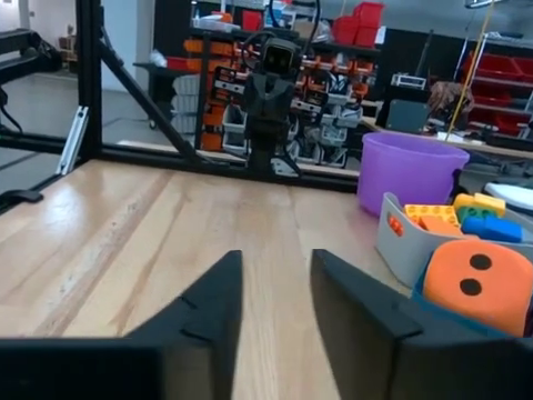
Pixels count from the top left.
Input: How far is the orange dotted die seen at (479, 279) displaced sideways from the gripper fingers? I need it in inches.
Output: Right by 7.9 inches.
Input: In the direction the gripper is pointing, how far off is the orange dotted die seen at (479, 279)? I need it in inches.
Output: 7.0 inches.
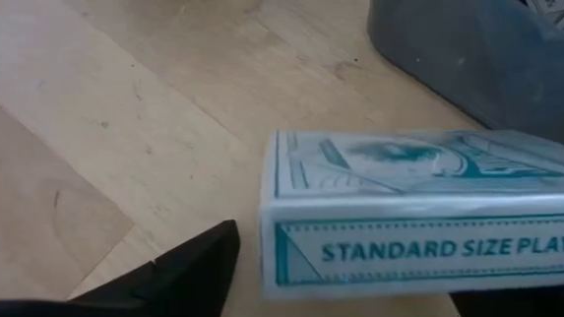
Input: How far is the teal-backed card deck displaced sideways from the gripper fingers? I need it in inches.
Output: Right by 0.3 inches.
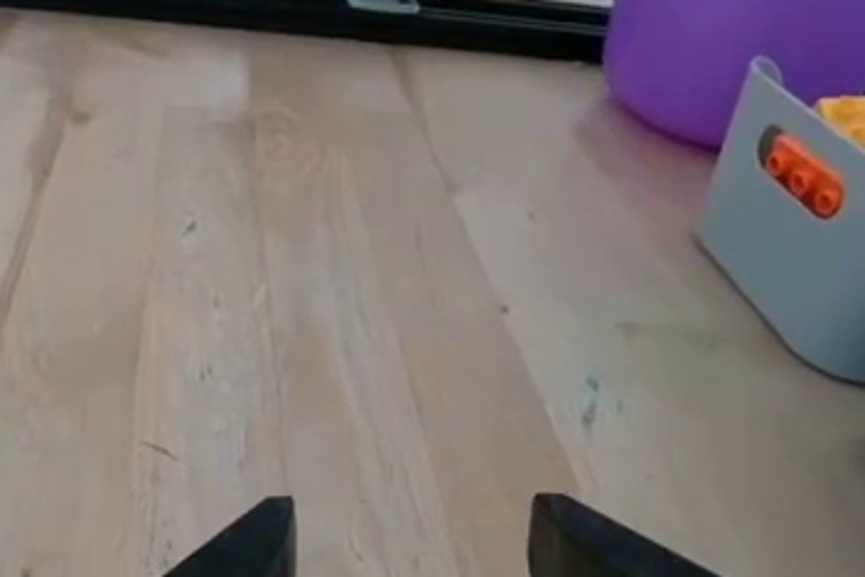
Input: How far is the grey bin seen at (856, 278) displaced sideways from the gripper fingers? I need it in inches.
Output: Right by 7.2 inches.
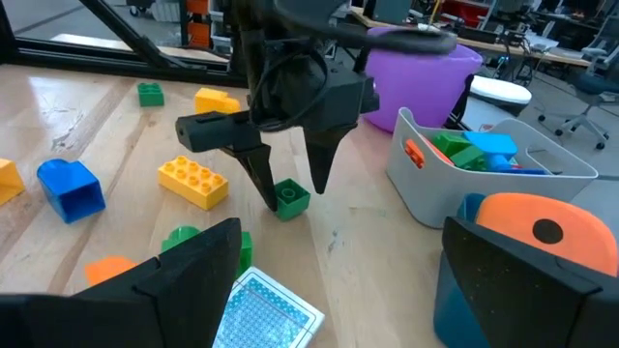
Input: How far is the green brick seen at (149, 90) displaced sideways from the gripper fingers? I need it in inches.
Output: Left by 9.4 inches.
